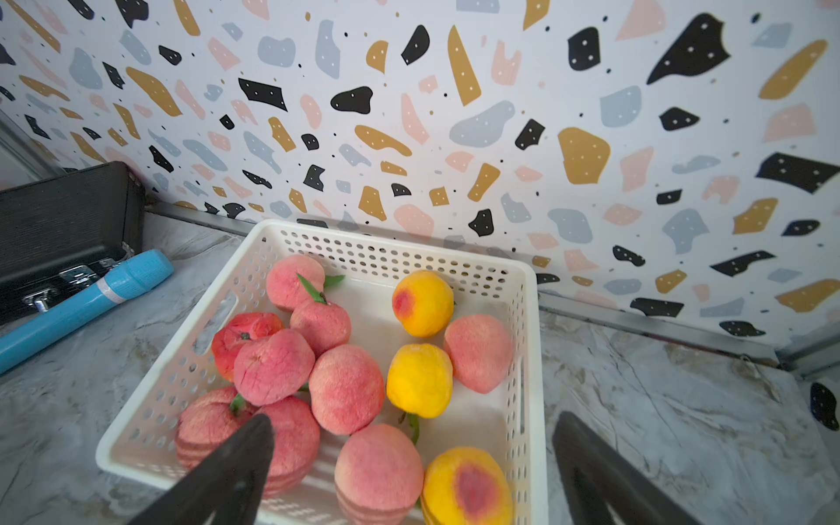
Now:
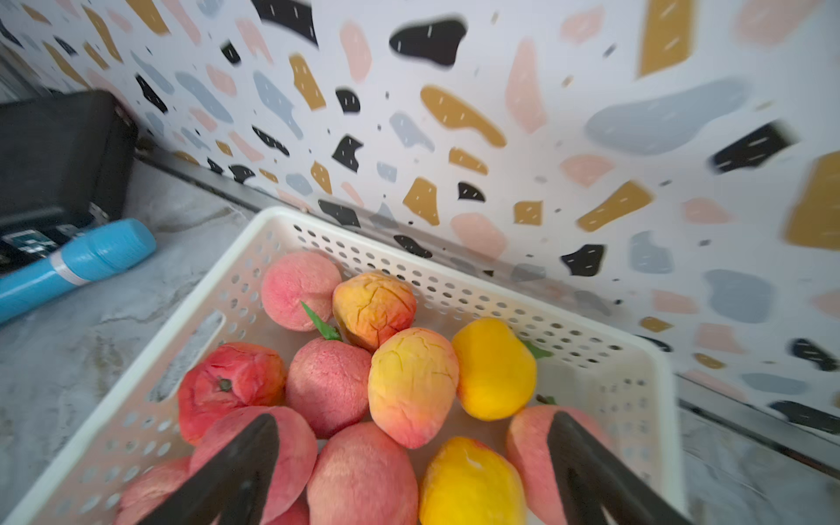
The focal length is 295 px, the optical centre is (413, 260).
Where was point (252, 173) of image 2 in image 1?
[242, 208]
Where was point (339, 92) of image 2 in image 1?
[303, 137]
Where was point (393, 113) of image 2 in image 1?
[340, 145]
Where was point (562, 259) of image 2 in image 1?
[469, 226]
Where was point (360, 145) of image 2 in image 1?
[322, 170]
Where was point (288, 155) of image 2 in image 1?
[270, 187]
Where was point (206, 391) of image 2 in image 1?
[232, 340]
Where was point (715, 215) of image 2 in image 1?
[533, 175]
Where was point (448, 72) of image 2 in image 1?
[368, 115]
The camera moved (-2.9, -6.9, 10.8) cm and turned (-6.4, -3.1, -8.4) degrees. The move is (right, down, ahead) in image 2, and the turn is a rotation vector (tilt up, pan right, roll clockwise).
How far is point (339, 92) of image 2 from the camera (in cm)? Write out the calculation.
Match in image 1: (303, 137)
Lens distortion: small, but non-square pixels can throw off triangulation
Depth: about 23.0 cm
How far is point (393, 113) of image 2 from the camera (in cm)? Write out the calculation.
Match in image 1: (340, 145)
Lens distortion: small, but non-square pixels can throw off triangulation
Depth: about 22.2 cm
